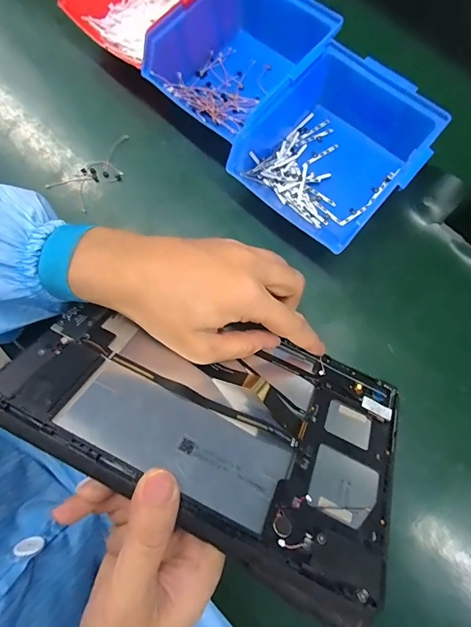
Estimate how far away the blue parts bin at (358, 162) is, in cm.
32.0
